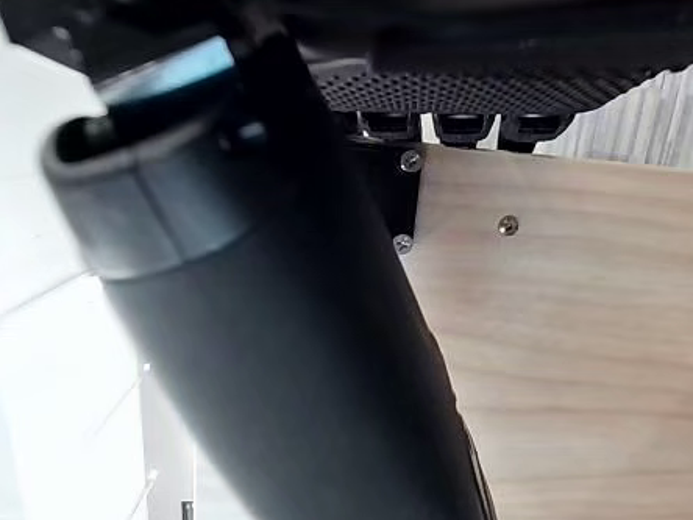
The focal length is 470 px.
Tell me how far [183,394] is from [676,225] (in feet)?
0.641

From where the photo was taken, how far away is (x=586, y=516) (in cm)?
19.9

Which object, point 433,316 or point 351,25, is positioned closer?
point 351,25

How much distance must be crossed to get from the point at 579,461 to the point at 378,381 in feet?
0.592

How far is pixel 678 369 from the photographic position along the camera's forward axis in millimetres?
187

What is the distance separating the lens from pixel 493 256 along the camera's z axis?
181 mm

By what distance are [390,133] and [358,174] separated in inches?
4.06

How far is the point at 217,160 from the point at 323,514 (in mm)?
51

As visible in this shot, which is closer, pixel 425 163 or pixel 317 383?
pixel 317 383

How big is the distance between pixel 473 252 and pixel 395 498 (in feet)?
0.412

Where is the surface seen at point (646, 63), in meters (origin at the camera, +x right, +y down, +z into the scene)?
(0.035, -0.023, 0.050)

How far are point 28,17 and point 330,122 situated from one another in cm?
3.0

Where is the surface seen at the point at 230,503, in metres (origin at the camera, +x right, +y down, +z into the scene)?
(-0.045, 0.095, 0.197)

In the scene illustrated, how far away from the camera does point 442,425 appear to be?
7.1 centimetres

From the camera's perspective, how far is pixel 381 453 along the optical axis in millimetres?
64

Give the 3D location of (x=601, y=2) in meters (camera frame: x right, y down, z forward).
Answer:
(0.024, -0.024, 0.040)

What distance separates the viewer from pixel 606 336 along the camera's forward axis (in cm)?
18.5

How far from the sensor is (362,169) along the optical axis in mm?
173

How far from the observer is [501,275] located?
182mm

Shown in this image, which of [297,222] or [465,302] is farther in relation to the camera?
[465,302]

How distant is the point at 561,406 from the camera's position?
0.191 meters
